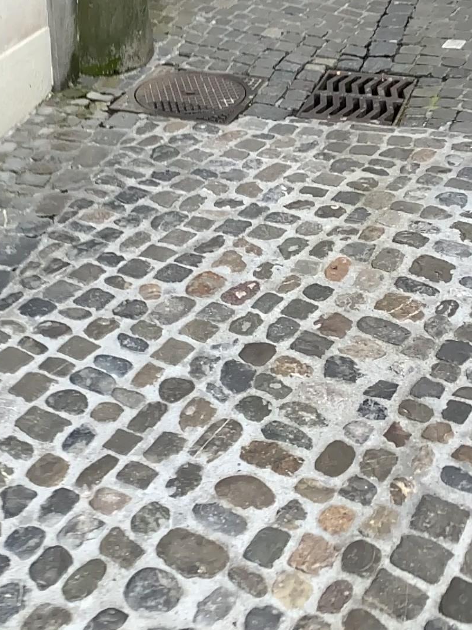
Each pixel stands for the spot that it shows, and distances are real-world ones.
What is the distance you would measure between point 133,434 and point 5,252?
94cm

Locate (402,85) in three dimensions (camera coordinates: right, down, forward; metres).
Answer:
(0.69, -0.95, 3.84)

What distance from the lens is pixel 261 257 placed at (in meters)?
2.75

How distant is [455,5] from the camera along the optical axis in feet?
14.8

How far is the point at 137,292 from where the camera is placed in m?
2.62

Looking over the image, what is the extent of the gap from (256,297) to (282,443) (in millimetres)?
583

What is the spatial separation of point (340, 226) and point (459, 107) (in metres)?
1.08

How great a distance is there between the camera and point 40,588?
1.79m

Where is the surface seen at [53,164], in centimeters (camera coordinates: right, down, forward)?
(-66, -54, 332)

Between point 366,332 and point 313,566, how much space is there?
76 centimetres

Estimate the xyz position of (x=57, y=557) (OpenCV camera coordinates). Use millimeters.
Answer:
(-343, 464, 1844)

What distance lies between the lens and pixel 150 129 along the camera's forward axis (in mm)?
3568

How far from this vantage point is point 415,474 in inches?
79.7

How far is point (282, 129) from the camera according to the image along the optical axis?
140 inches

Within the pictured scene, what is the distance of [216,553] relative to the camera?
6.09 ft

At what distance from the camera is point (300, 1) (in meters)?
4.63
